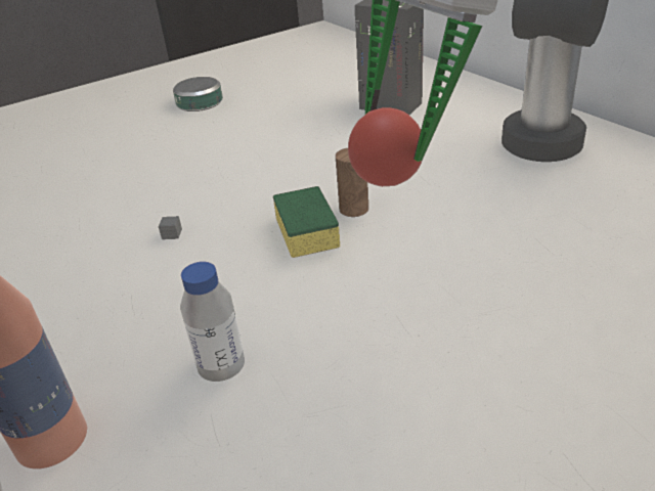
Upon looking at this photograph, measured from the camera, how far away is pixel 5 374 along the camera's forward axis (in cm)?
45.0

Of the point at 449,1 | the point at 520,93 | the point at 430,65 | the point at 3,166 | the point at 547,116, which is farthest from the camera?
the point at 430,65

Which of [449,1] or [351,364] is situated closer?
[449,1]

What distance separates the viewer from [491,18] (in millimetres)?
1074

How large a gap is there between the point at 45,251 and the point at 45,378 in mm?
339

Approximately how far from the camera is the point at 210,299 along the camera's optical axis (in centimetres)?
52.9

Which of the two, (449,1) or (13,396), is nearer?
(449,1)

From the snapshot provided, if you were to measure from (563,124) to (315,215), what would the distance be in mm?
383

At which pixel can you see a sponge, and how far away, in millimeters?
[306, 221], 717 millimeters

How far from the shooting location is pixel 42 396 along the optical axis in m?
0.478

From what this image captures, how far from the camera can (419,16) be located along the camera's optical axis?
3.131ft

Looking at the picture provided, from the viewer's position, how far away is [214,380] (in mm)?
574

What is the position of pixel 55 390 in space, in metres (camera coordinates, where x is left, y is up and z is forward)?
(0.213, -0.114, 0.489)

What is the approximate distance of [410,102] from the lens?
1.009m

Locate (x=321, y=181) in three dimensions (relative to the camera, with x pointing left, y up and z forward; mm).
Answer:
(8, 89, 863)

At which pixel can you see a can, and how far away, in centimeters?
(198, 93), 107.8 centimeters

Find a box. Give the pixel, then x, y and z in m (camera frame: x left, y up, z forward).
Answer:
[400,59], at (-0.113, 0.287, 0.963)

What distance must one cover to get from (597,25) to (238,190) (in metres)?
0.508

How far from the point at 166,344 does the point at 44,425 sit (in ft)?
0.497

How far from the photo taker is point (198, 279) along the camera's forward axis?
52.0 cm

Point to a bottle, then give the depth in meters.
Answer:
[211, 323], 0.534 meters
